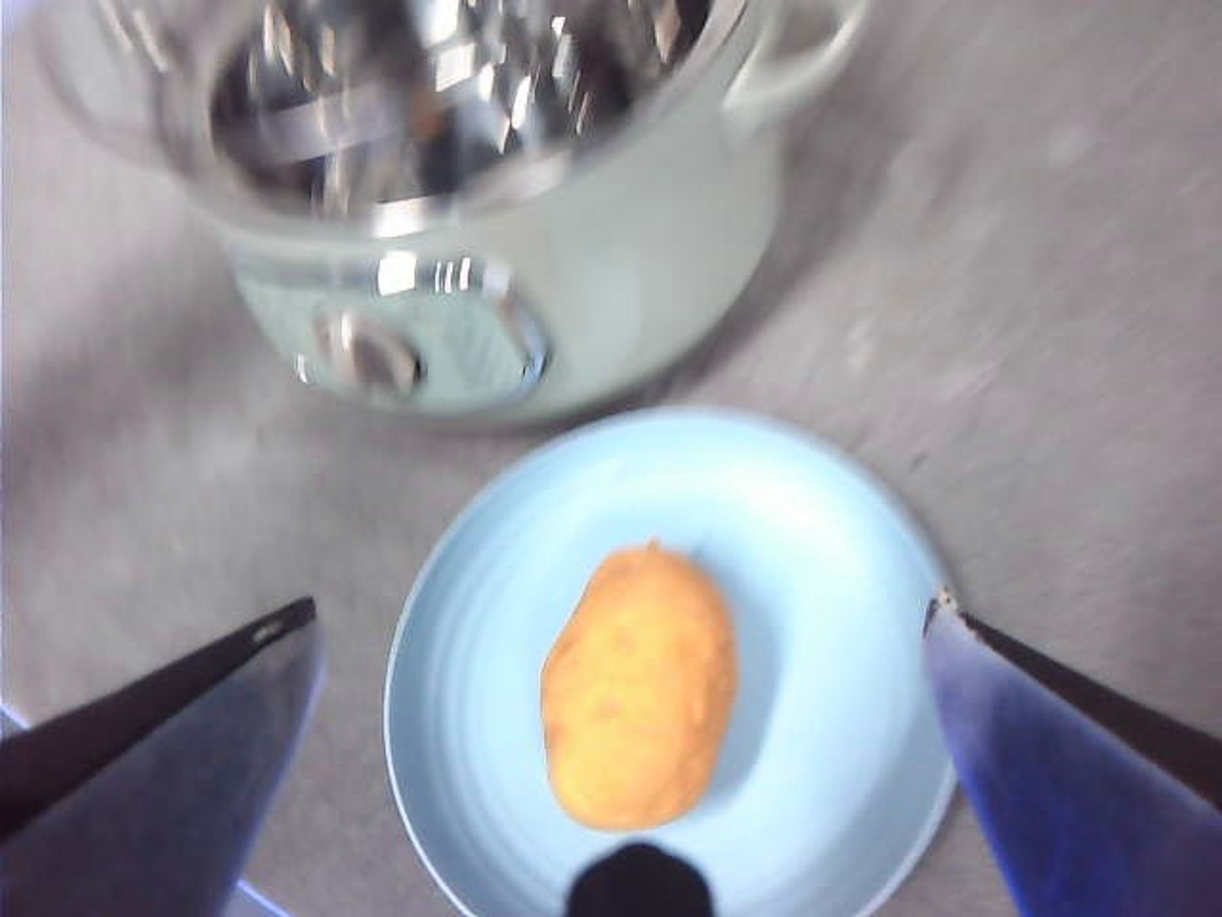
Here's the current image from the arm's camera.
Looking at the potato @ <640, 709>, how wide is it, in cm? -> 6.5 cm
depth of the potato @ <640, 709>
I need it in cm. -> 26.6 cm
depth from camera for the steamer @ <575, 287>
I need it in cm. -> 31.1 cm
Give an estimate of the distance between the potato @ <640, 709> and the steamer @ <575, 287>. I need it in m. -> 0.148 m
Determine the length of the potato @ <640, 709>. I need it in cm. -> 9.2 cm
